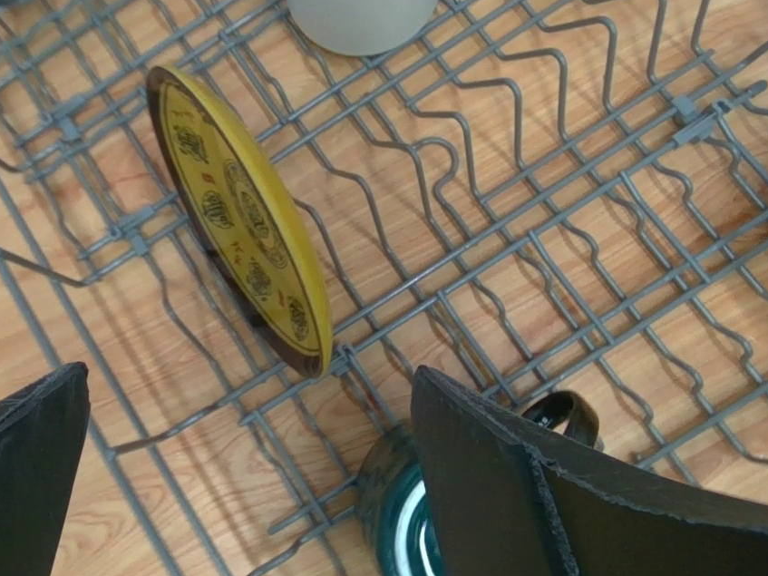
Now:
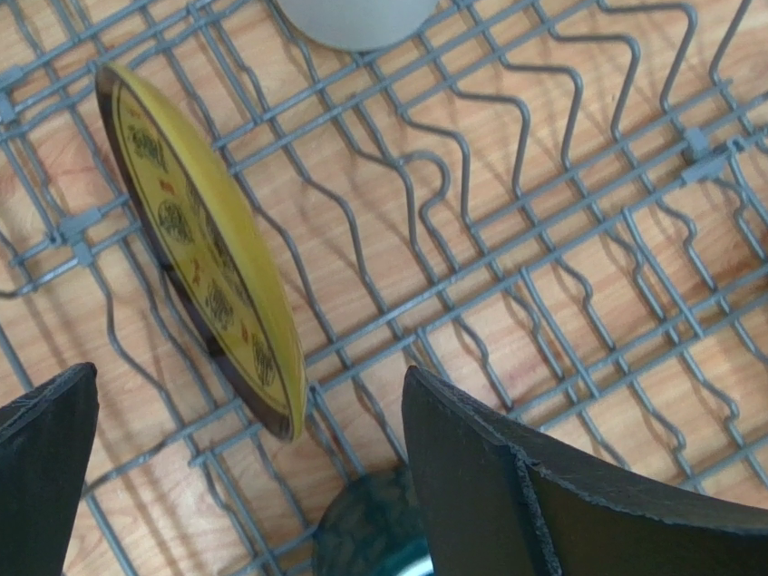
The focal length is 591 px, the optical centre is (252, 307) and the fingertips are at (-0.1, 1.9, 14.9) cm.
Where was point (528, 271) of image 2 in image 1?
[536, 234]
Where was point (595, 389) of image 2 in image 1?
[610, 338]
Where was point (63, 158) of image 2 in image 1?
[119, 168]
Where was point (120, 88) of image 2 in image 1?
[166, 86]
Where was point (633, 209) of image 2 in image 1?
[630, 172]
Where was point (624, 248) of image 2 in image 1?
[626, 207]
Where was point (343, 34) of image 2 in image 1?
[352, 42]
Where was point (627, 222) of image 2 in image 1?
[626, 184]
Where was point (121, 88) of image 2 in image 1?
[167, 86]
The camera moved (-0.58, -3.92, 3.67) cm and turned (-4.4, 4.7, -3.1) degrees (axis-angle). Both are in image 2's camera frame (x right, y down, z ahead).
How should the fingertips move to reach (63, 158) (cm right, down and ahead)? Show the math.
Match in image 1: (119, 168)
Lens distortion: small
Without the rotation = (119, 168) rotated by (4.4, -4.7, 3.1) degrees = (73, 107)
Shift in y = 107 − 158 = -51 px
Pixels from centre = 107 − 307 = -200 px
Depth = (focal length × move down − pixels from centre × move ahead) ÷ shift = (591 × (-3.92) − (-200) × 3.67) ÷ (-51) = (-2316.72 − (-734)) ÷ (-51) = -1582.72 ÷ (-51) = 31.0 cm
Right of the camera = (x − centre x) × depth ÷ focal length = (63 − 252) × 31.0 ÷ 591 = -9.9 cm
Down from the camera = (y − centre y) × depth ÷ focal length = (158 − 307) × 31.0 ÷ 591 = -7.8 cm
From the fingertips = (right, down, depth) − fingertips = (-9.9, -7.8, 31.0) − (-0.1, 1.9, 14.9) = (-9.8, -9.7, 16.1) cm
Would closing now pinch that exact spot? no
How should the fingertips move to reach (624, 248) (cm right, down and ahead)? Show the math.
Match in image 1: (626, 207)
Lens distortion: small
Without the rotation = (626, 207) rotated by (4.4, -4.7, 3.1) degrees = (572, 184)
Shift in y = 184 − 248 = -64 px
Pixels from centre = 184 − 307 = -123 px
Depth = (focal length × move down − pixels from centre × move ahead) ÷ shift = (591 × (-3.92) − (-123) × 3.67) ÷ (-64) = (-2316.72 − (-451.41)) ÷ (-64) = -1865.31 ÷ (-64) = 29.1 cm
Right of the camera ≈ 18.5 cm
Down from the camera ≈ -3.0 cm
From the fingertips = (right, down, depth) − fingertips = (18.5, -3.0, 29.1) − (-0.1, 1.9, 14.9) = (18.6, -4.9, 14.2) cm
Would closing now pinch that exact spot? no
